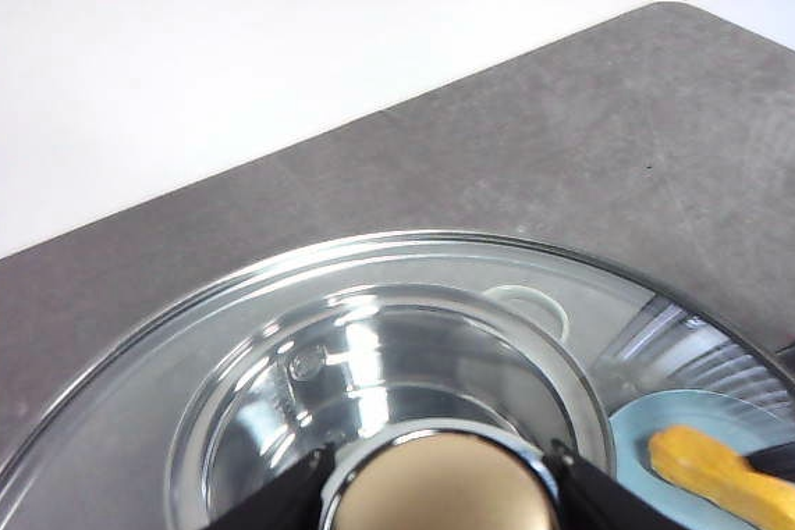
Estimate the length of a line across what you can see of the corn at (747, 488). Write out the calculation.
Real size: about 3.4 cm
Edges: (734, 514), (757, 471)
Apparent size = sqrt((757 - 734)^2 + (514 - 471)^2) = 49 px
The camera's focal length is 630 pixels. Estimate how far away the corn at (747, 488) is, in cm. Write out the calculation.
Depth = focal length * real size / apparent size = 630 * 3.4 / 49 = 43.7 cm
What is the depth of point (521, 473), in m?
0.103
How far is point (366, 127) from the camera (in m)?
0.774
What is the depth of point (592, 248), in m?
0.628
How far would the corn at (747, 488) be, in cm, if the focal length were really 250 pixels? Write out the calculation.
Depth = focal length * real size / apparent size = 250 * 3.4 / 49 = 17.3 cm
